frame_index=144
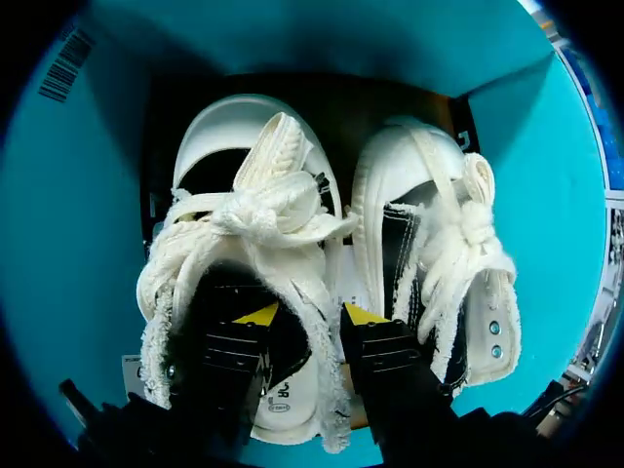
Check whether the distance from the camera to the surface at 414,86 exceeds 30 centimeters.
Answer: No.
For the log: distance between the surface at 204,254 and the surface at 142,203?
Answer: 7.2 centimeters.
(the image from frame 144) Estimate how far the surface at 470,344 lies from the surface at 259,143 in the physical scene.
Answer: 17.0 centimeters.
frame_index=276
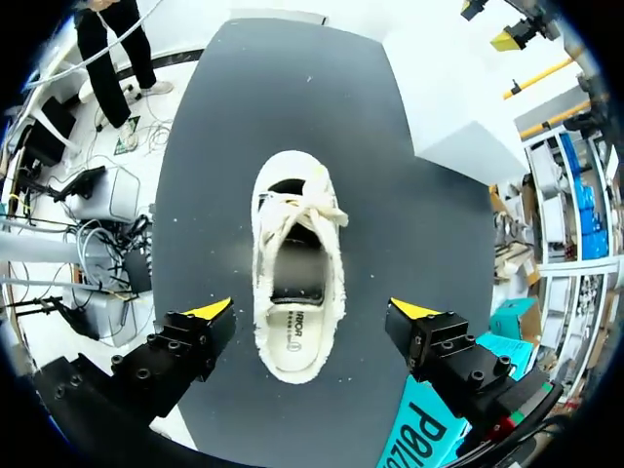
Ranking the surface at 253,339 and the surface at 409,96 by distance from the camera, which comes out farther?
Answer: The surface at 409,96.
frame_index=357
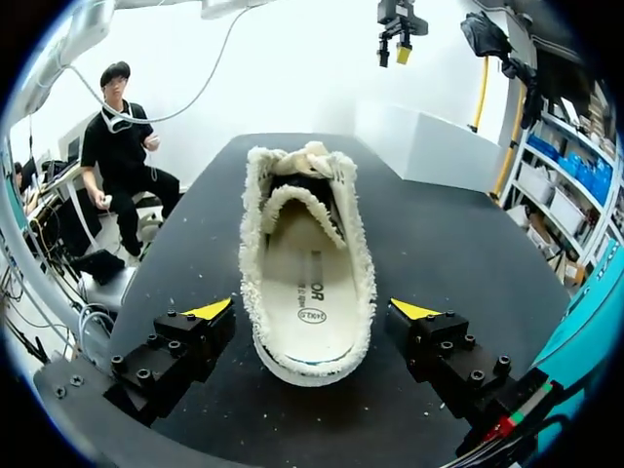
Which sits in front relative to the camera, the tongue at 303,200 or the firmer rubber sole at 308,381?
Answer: The firmer rubber sole.
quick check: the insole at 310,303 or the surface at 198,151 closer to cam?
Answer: The insole at 310,303.
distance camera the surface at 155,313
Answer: 12.8 centimeters.
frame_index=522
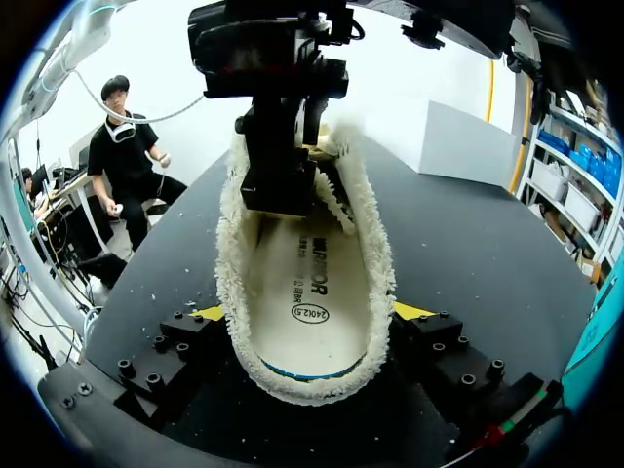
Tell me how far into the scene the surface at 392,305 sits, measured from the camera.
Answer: 7.5 centimeters.
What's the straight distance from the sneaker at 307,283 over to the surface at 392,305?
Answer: 4.9 centimeters.
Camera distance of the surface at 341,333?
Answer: 8.2 centimeters.
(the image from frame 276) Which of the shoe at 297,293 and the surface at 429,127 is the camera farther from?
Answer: The surface at 429,127.
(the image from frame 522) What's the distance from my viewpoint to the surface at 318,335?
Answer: 8.2 centimeters.
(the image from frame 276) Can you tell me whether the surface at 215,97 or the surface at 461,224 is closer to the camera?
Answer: The surface at 215,97.
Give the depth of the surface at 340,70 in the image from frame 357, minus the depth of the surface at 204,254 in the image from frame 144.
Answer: 104.0 centimeters.
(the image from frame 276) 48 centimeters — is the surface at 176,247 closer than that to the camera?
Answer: Yes.
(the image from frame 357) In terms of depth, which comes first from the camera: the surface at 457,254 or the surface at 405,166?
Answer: The surface at 457,254.
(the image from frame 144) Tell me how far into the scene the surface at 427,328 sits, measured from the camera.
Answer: 7.4 centimeters.
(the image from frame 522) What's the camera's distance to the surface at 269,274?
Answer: 11.2 centimeters.
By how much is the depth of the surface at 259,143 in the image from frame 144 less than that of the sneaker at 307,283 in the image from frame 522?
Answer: 3.5 centimeters.
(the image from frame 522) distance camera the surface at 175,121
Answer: 118.3 centimeters.
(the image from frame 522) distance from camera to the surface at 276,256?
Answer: 12.4 centimeters.
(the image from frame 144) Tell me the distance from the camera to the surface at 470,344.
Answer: 9.2 centimeters.
